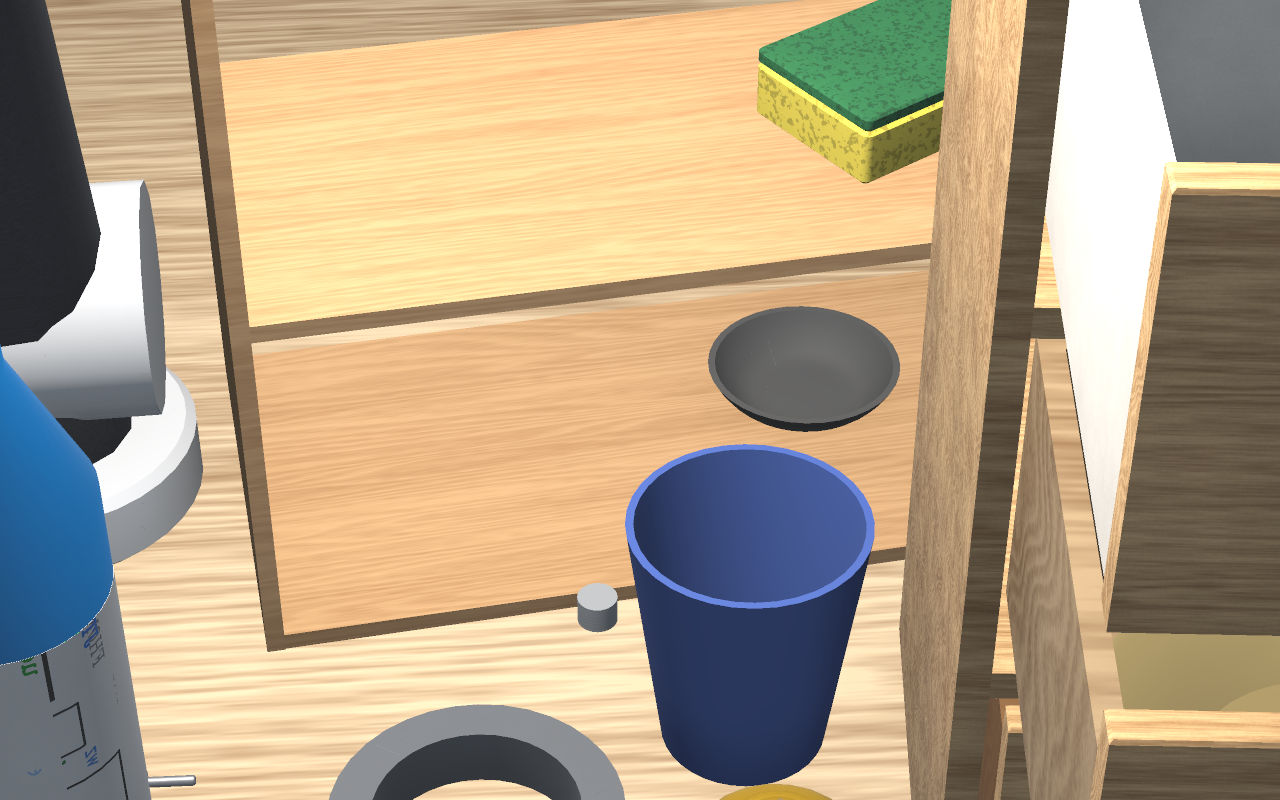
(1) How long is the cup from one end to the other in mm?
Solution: 125 mm.
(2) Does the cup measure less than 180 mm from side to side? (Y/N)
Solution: Y.
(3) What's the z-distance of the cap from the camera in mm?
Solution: 1054 mm.
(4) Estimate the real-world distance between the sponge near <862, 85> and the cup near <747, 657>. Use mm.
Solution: 234 mm.
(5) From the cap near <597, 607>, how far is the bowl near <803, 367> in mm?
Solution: 180 mm.
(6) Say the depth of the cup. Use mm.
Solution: 940 mm.
